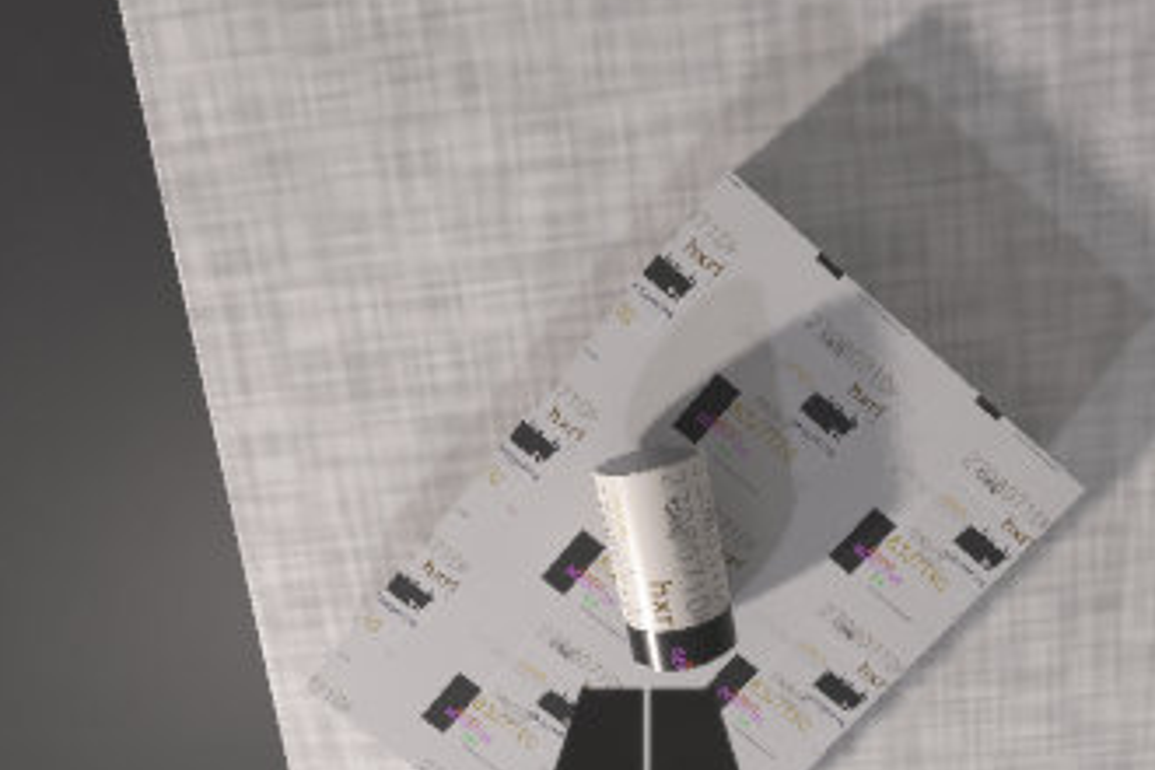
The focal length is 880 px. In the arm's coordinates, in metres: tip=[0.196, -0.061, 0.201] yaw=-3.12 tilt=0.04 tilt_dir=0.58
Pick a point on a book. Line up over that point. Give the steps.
Book: pixel (806, 509)
Where the gripper would land: (663, 496)
Gap right in the picture: about 0.046 m
Gap up in the picture: about -0.012 m
Picture right, in the arm's axes = (cos(yaw), sin(yaw)) = (cos(-3.12), sin(-3.12)) = (-1.000, -0.022)
Picture up, in the arm's axes = (-sin(yaw), cos(yaw)) = (0.022, -1.000)
Move = gap right * picture right + gap up * picture up = 0.046 * (-1.000, -0.022) + (-0.012) * (0.022, -1.000) = (-0.046, 0.011) m
Goal = tip + move = (0.196, -0.061) + (-0.046, 0.011) = (0.150, -0.050) m
Distance to move = sqrt((-0.046)^2 + 0.011^2) = 0.047 m
Lined up before moving (within 0.02 m)? 0.047 >= 0.02, so no
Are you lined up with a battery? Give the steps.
Battery: pixel (666, 558)
Where the gripper would land: (663, 496)
Gap right in the picture: about 0.002 m
Gap up in the picture: about -0.018 m
Picture right, in the arm's axes = (cos(yaw), sin(yaw)) = (cos(-3.12), sin(-3.12)) = (-1.000, -0.022)
Picture up, in the arm's axes = (-sin(yaw), cos(yaw)) = (0.022, -1.000)
Move = gap right * picture right + gap up * picture up = 0.002 * (-1.000, -0.022) + (-0.018) * (0.022, -1.000) = (-0.002, 0.018) m
Goal = tip + move = (0.196, -0.061) + (-0.002, 0.018) = (0.194, -0.043) m
Distance to move = sqrt((-0.002)^2 + 0.018^2) = 0.018 m
Lined up (within 0.02 m)? 0.018 < 0.02, so yes
